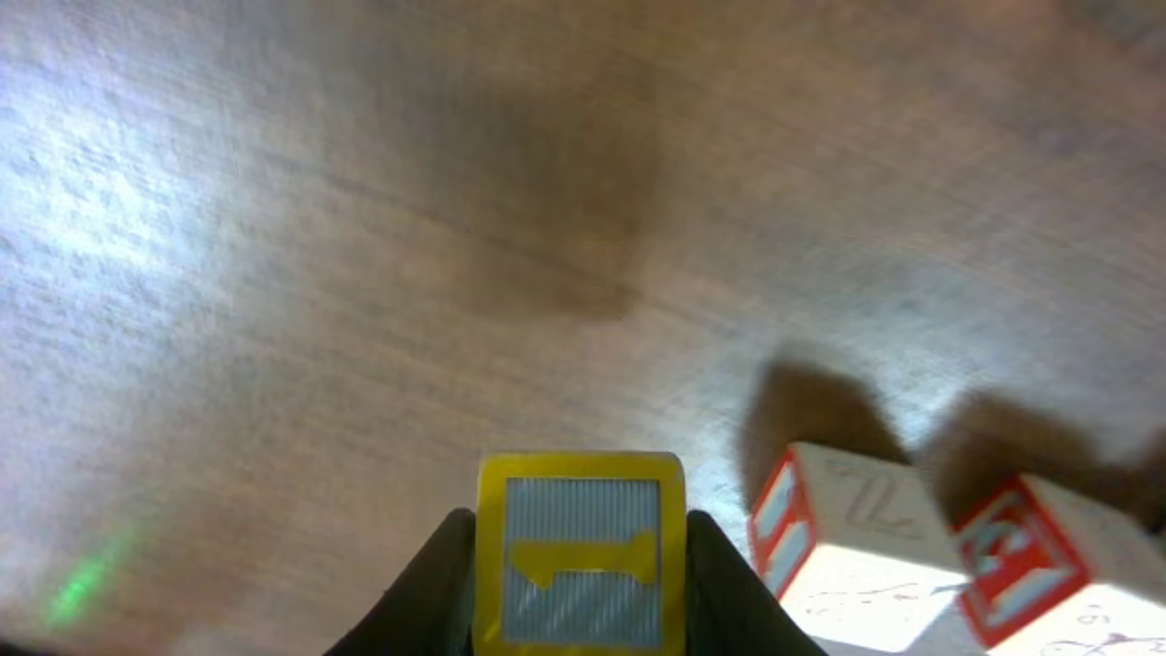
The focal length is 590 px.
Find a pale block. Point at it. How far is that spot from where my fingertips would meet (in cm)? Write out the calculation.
Where the fingertips would meet: pixel (576, 543), depth ≈ 9.5 cm
Pale block: pixel (857, 558), depth ≈ 11.0 cm
Ahead = object depth - fingertip depth = 11.0 - 9.5 = 1.5 cm
Right of the fingertips ≈ 5.3 cm
Down from the fingertips ≈ 0.9 cm
Distance = √(ahead² + right² + down²) = √(1.5² + 5.3² + 0.9²) = 5.6 cm
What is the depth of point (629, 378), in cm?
13.2
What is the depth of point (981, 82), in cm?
9.5
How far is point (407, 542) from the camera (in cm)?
17.0
